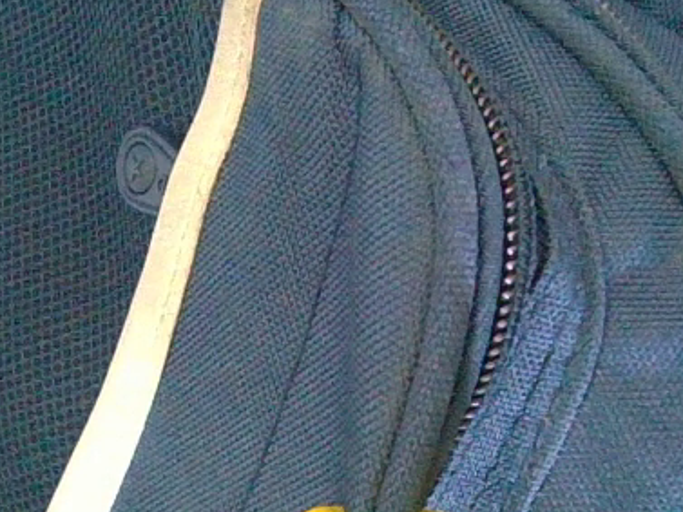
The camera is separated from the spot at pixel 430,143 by 0.10 m.
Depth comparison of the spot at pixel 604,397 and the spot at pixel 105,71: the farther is the spot at pixel 105,71.
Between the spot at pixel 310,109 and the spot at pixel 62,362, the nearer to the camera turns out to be the spot at pixel 310,109.
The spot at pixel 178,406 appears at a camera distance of 0.12 m.
